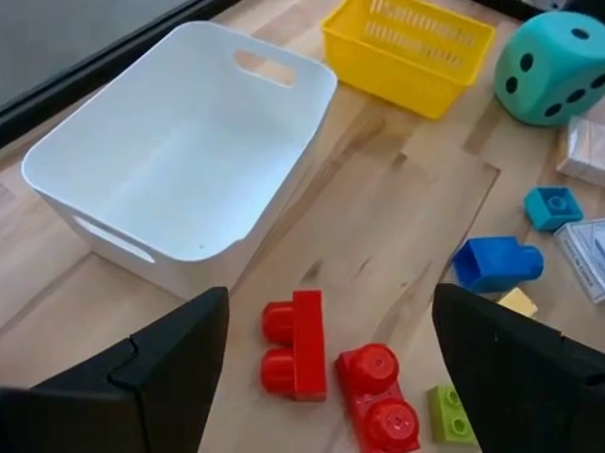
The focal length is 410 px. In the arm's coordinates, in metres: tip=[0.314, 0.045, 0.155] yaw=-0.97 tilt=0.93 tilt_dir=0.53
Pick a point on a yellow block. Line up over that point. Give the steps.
Yellow block: at (519, 297)
Spot straight below the gripper: (285, 411)
Gap right in the picture ≈ 0.156 m
Gap up in the picture ≈ 0.069 m
Picture right, in the arm's axes = (cos(yaw), sin(yaw)) = (cos(-0.97), sin(-0.97)) = (0.565, -0.825)
Picture up, in the arm's axes = (-sin(yaw), cos(yaw)) = (0.825, 0.565)
Move = gap right × picture right + gap up × picture up = 0.156 × (0.565, -0.825) + 0.069 × (0.825, 0.565) = (0.145, -0.090) m
New position = tip + move = (0.314, 0.045) + (0.145, -0.090) = (0.459, -0.045) m
Distance to move = √(0.145² + (-0.090)²) = 0.171 m
Already lined up (within 0.02 m)? 0.171 ≥ 0.02, so no
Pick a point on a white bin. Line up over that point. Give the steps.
White bin: at (167, 167)
Spot straight below the gripper: (285, 411)
Gap right in the picture ≈ -0.105 m
Gap up in the picture ≈ 0.188 m
Picture right, in the arm's axes = (cos(yaw), sin(yaw)) = (cos(-0.97), sin(-0.97)) = (0.565, -0.825)
Picture up, in the arm's axes = (-sin(yaw), cos(yaw)) = (0.825, 0.565)
Move = gap right × picture right + gap up × picture up = -0.105 × (0.565, -0.825) + 0.188 × (0.825, 0.565) = (0.096, 0.193) m
New position = tip + move = (0.314, 0.045) + (0.096, 0.193) = (0.410, 0.238) m
Distance to move = √(0.096² + 0.193²) = 0.216 m
Already lined up (within 0.02 m)? 0.216 ≥ 0.02, so no
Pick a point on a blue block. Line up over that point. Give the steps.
Blue block: at (497, 263)
Spot straight below the gripper: (285, 411)
Gap right in the picture ≈ 0.146 m
Gap up in the picture ≈ 0.095 m
Picture right, in the arm's axes = (cos(yaw), sin(yaw)) = (cos(-0.97), sin(-0.97)) = (0.565, -0.825)
Picture up, in the arm's axes = (-sin(yaw), cos(yaw)) = (0.825, 0.565)
Move = gap right × picture right + gap up × picture up = 0.146 × (0.565, -0.825) + 0.095 × (0.825, 0.565) = (0.161, -0.067) m
New position = tip + move = (0.314, 0.045) + (0.161, -0.067) = (0.475, -0.022) m
Distance to move = √(0.161² + (-0.067)²) = 0.174 m
Already lined up (within 0.02 m)? 0.174 ≥ 0.02, so no
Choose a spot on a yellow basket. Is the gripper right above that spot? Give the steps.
Yellow basket: at (390, 29)
Spot straight below the gripper: (285, 411)
Gap right in the picture ≈ 0.110 m
Gap up in the picture ≈ 0.399 m
Picture right, in the arm's axes = (cos(yaw), sin(yaw)) = (cos(-0.97), sin(-0.97)) = (0.565, -0.825)
Picture up, in the arm's axes = (-sin(yaw), cos(yaw)) = (0.825, 0.565)
Move = gap right × picture right + gap up × picture up = 0.110 × (0.565, -0.825) + 0.399 × (0.825, 0.565) = (0.391, 0.135) m
New position = tip + move = (0.314, 0.045) + (0.391, 0.135) = (0.705, 0.180) m
Distance to move = √(0.391² + 0.135²) = 0.414 m
Lined up (within 0.02 m)? 0.414 ≥ 0.02, so no
